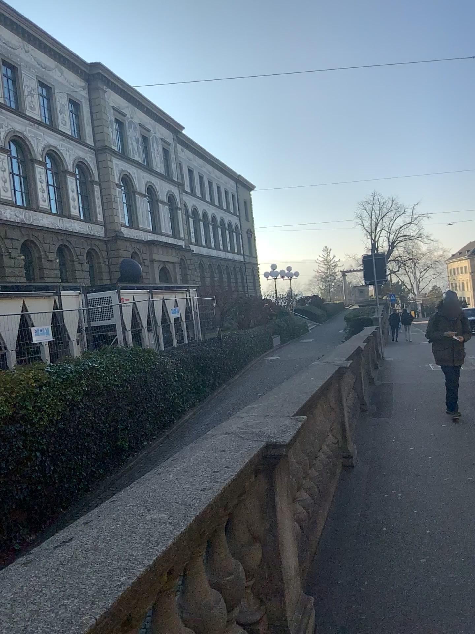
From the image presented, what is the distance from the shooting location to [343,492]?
4605 mm

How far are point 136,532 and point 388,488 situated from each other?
390 centimetres

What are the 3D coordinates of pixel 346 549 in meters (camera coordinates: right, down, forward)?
(0.72, 1.57, 3.45)

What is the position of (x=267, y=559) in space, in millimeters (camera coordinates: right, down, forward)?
(135, 1092, 2303)

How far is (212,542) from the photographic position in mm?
1918

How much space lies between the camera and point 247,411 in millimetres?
2824

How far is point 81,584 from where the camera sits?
1.04m

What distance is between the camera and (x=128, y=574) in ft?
3.58

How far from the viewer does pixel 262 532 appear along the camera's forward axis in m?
2.32

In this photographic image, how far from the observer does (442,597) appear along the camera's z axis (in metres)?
2.87

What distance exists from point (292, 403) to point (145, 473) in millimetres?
1545

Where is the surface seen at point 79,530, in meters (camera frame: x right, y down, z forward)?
(-0.39, 0.55, 1.31)

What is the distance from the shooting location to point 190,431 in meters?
2.44

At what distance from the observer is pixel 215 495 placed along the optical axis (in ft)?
5.30
